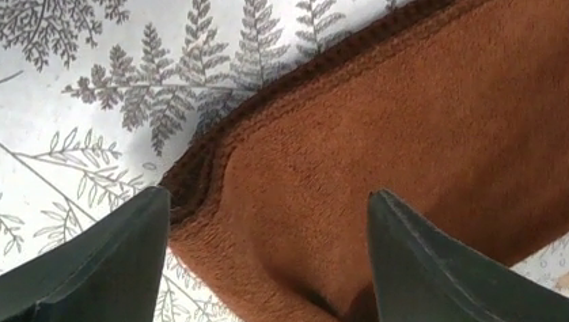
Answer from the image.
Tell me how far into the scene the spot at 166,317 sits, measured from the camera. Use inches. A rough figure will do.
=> About 10 inches from the camera.
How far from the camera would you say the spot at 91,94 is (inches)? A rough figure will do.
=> 7 inches from the camera.
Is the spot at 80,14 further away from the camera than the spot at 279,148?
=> No
